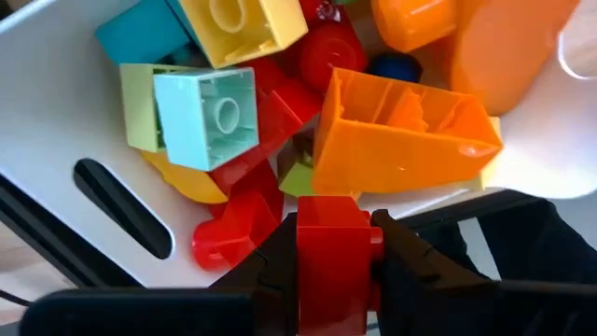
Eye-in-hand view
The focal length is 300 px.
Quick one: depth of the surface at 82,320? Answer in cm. 3.6
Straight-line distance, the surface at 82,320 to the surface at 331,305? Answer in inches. 2.3
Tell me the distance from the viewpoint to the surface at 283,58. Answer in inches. 5.0
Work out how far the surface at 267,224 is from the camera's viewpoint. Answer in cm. 15.6
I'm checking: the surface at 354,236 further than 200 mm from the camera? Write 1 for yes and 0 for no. 0
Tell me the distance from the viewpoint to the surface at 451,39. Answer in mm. 102
